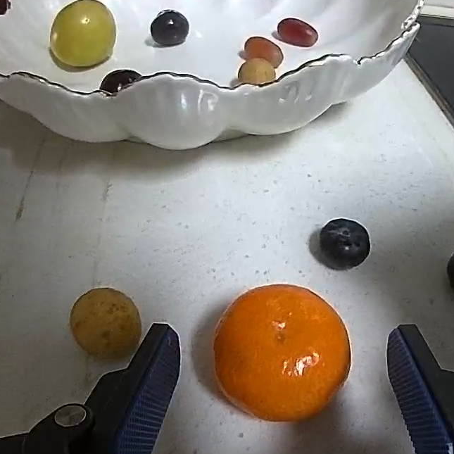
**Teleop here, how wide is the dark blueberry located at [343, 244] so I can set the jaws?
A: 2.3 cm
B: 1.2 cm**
A

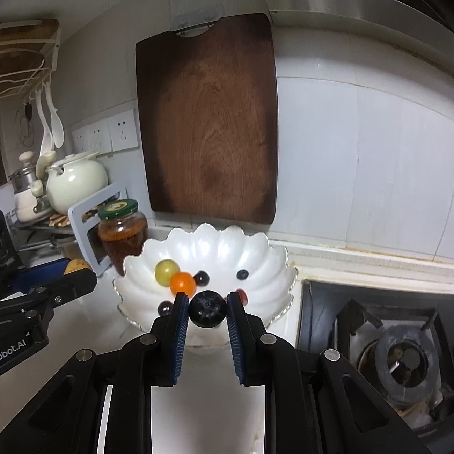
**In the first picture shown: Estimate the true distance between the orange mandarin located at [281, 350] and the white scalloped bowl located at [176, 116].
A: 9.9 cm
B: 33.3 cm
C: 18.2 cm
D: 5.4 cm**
A

